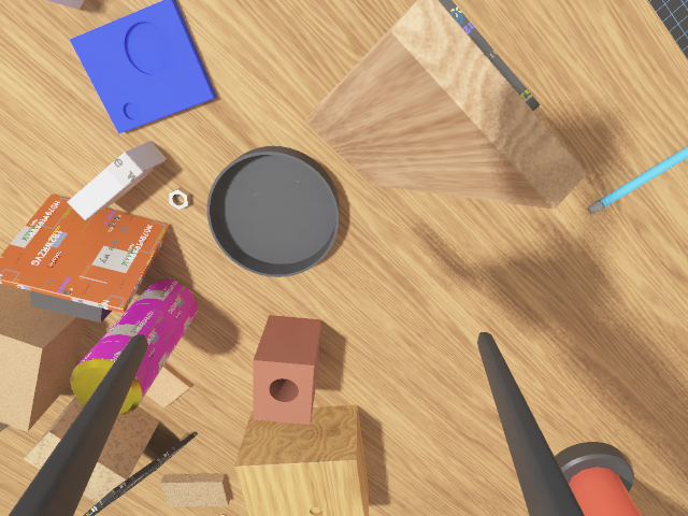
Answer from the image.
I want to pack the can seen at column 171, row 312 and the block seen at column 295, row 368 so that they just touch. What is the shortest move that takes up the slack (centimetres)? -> 7.1cm
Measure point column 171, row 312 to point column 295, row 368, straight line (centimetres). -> 12.1cm
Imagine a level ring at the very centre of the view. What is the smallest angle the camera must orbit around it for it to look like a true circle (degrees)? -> 25°
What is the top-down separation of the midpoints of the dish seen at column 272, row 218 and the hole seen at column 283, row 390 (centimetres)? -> 14.5cm
